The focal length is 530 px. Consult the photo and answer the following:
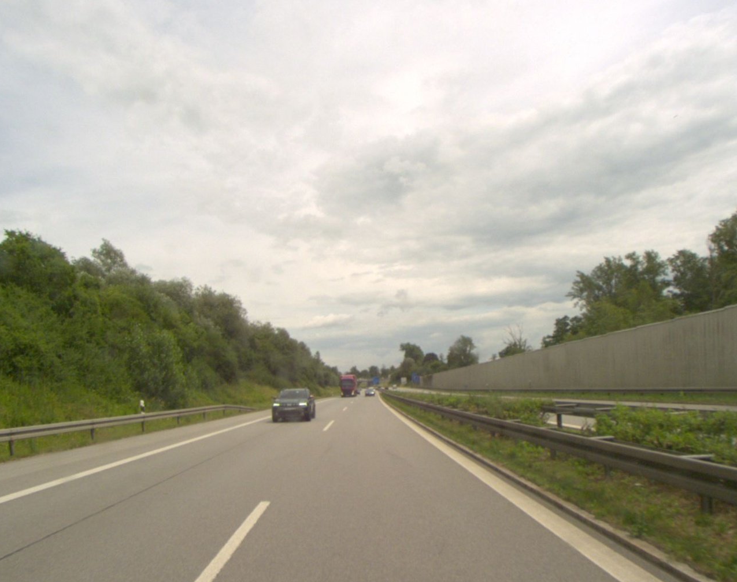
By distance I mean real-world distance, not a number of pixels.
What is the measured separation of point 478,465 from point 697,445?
457 centimetres

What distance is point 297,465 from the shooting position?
1075cm

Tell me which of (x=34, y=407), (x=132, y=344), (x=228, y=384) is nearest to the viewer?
(x=34, y=407)

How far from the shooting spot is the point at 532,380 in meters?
53.7

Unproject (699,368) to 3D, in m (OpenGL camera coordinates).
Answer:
(17.58, -4.28, -28.47)

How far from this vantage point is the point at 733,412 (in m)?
18.7

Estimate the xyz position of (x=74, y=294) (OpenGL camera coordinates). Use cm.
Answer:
(-1735, -32, -3083)

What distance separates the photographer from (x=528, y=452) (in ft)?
33.5

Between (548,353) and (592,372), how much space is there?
965cm

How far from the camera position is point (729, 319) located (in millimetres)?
26516

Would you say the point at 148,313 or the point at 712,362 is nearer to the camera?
the point at 712,362

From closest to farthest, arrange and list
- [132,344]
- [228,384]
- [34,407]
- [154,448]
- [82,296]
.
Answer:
[154,448] < [34,407] < [82,296] < [132,344] < [228,384]

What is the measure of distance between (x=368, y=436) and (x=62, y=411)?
14847 millimetres

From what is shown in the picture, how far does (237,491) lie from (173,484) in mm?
1467

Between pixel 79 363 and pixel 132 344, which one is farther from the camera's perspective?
pixel 132 344

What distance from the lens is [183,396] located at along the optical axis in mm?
32642

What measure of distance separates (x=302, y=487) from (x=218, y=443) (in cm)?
858

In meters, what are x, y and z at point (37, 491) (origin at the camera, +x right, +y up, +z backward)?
(-5.77, -3.45, -8.42)

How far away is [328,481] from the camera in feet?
28.9

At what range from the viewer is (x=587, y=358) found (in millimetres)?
41976

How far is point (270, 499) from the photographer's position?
24.3 ft

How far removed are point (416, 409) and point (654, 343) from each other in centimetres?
1551
